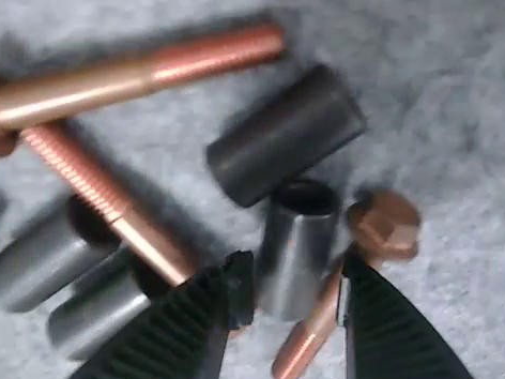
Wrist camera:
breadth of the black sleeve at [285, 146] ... 1.7 centimetres
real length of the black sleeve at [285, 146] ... 3.5 centimetres
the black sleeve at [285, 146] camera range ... 10.6 centimetres
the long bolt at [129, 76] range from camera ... 10.5 centimetres
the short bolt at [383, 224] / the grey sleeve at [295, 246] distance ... 2.2 centimetres
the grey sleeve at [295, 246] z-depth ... 11.9 centimetres
